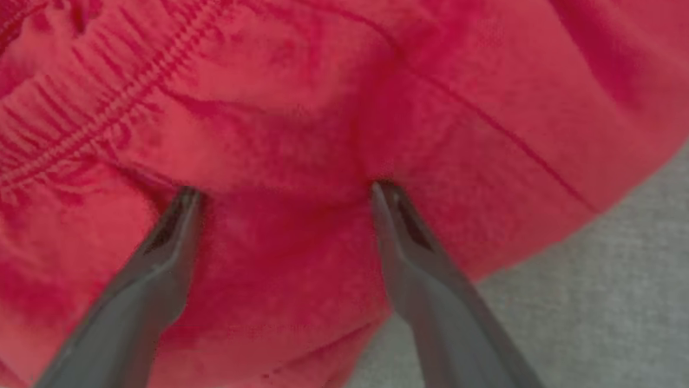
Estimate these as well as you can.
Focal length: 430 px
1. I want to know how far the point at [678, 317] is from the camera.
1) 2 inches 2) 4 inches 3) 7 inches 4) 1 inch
2
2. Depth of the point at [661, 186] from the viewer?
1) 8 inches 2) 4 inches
2
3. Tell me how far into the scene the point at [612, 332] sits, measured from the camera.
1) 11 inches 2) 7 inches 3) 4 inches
3
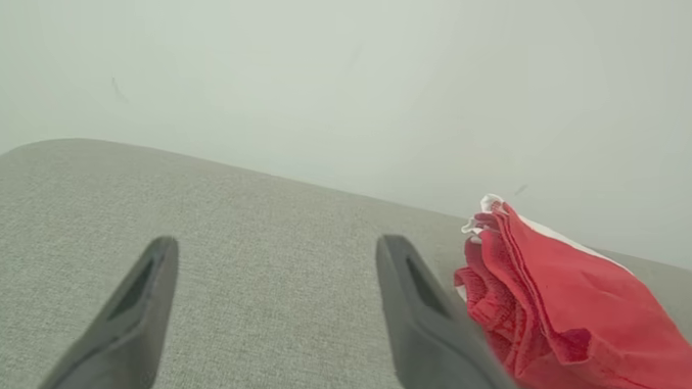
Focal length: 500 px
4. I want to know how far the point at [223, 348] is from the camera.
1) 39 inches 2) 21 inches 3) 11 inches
3
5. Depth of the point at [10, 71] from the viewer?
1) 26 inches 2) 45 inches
1
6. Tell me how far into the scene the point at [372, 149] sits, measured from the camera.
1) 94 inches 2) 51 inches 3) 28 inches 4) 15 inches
3
